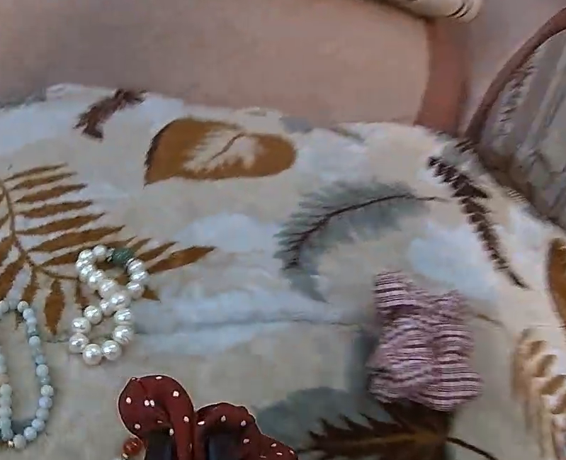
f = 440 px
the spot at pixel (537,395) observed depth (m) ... 0.262
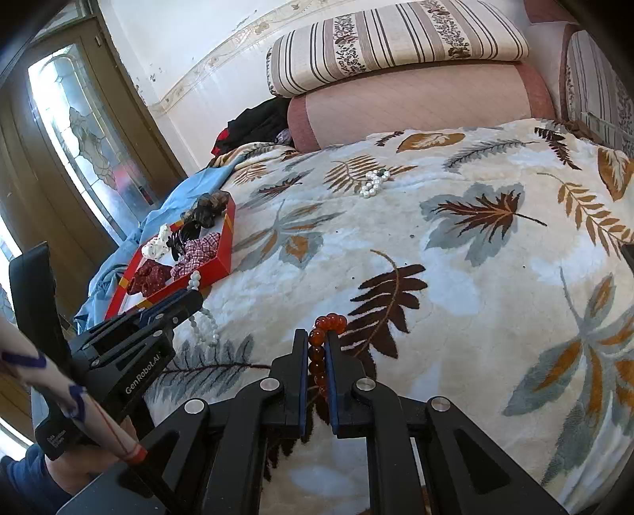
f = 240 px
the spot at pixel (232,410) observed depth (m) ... 0.061
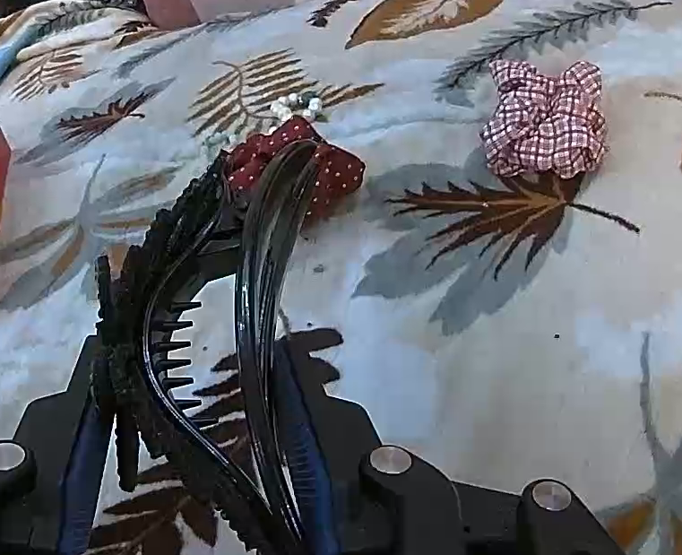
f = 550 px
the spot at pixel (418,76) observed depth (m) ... 0.381
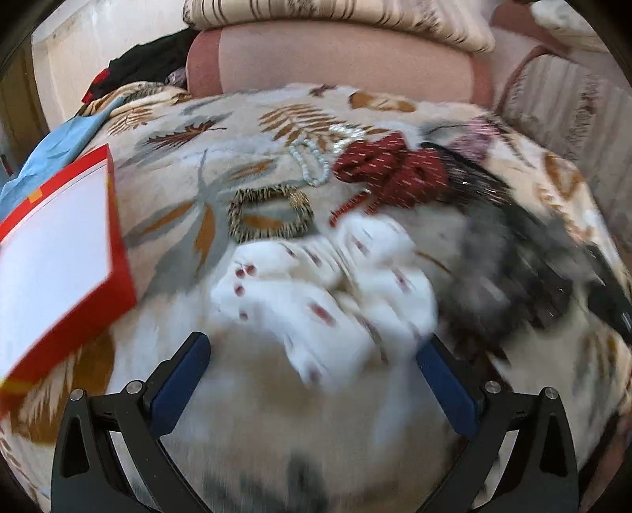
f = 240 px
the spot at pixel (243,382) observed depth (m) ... 0.098
